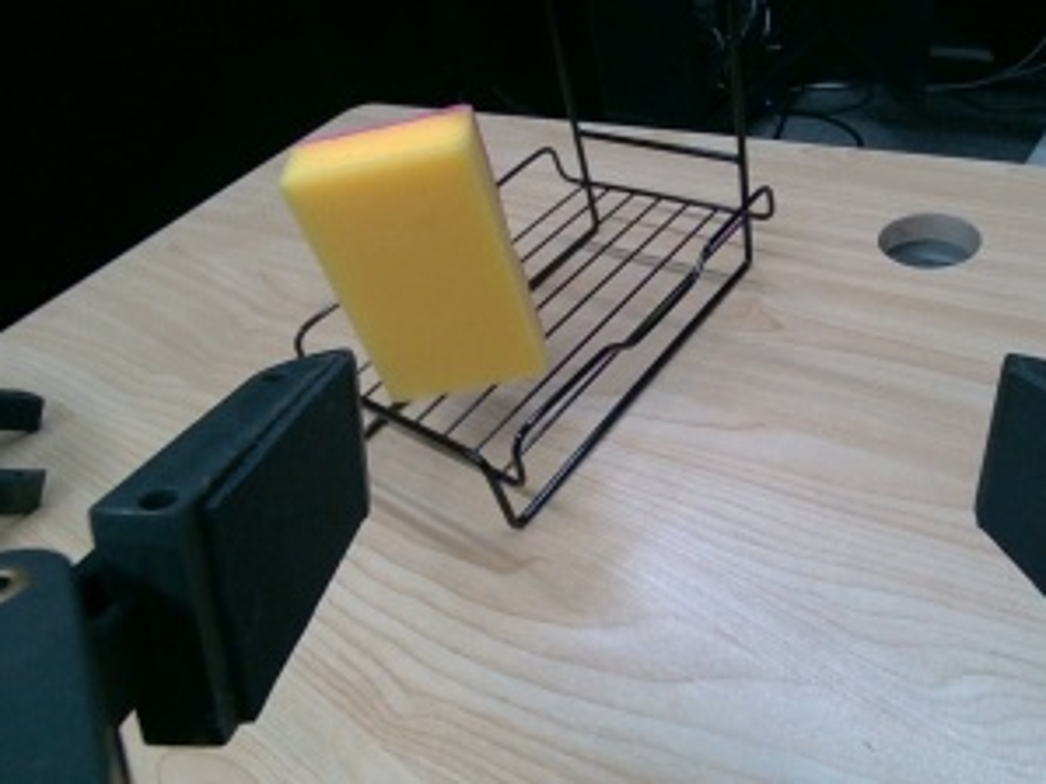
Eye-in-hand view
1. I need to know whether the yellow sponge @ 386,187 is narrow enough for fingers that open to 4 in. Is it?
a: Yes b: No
a
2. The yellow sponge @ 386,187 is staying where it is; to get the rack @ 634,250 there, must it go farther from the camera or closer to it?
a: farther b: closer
b
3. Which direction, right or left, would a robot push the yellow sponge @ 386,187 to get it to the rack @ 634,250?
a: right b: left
a
